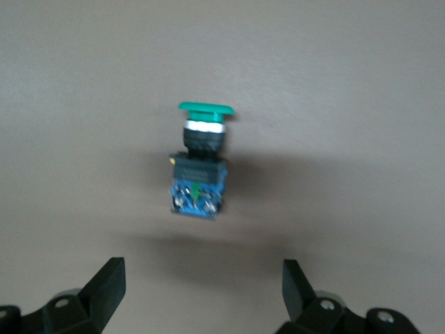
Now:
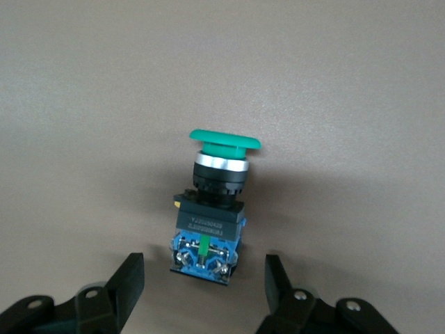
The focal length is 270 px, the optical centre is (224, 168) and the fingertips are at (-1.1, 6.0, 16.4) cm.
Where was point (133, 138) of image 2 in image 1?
[132, 114]
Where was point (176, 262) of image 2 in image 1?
[175, 205]
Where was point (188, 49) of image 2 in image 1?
[173, 37]
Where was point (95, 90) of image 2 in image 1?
[98, 75]
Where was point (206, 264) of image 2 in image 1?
[198, 204]
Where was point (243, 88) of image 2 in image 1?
[219, 67]
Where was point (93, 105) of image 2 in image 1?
[97, 88]
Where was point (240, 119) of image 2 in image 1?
[218, 92]
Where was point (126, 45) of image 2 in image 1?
[120, 36]
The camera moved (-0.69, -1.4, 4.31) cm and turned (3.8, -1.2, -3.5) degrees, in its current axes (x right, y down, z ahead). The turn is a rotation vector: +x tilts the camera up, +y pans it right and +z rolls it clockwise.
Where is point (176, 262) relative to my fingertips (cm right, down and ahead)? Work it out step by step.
Same point in image 1: (175, 205)
Lens distortion: small
With the camera's turn undone = (175, 205) rotated by (-3.8, 1.2, 3.5) degrees = (178, 220)
Shift in y = 220 - 262 = -42 px
Pixels from centre = 220 - 168 = 52 px
Depth = (focal length * move down - pixels from centre * move ahead) / shift = (270 * (-1.4) - 52 * 4.31) / (-42) = (-378 - 224.12) / (-42) = -602.12 / (-42) = 14.3 cm
Right of the camera = (x - centre x) * depth / focal length = (176 - 224) * 14.3 / 270 = -2.5 cm
Down from the camera = (y - centre y) * depth / focal length = (262 - 168) * 14.3 / 270 = 5.0 cm
From the fingertips = (right, down, depth) - fingertips = (-2.5, 5.0, 14.3) - (-1.1, 6.0, 16.4) = (-1.4, -1.0, -2.1) cm
Between the fingers? maybe
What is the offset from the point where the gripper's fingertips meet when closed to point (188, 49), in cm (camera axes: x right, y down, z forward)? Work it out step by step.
Same point in image 1: (173, 37)
Lens distortion: small
With the camera's turn undone = (173, 37) rotated by (-3.8, 1.2, 3.5) degrees = (188, 56)
Shift in y = 56 - 49 = 7 px, too small to triangulate
Depth by eye ~ 16.5 cm
Right of the camera = (x - centre x) * depth / focal length = (188 - 224) * 16.5 / 270 = -2.2 cm
Down from the camera = (y - centre y) * depth / focal length = (49 - 168) * 16.5 / 270 = -7.3 cm
From the fingertips = (right, down, depth) - fingertips = (-2.2, -7.3, 16.5) - (-1.1, 6.0, 16.4) = (-1.1, -13.3, 0.1) cm
Between the fingers? no
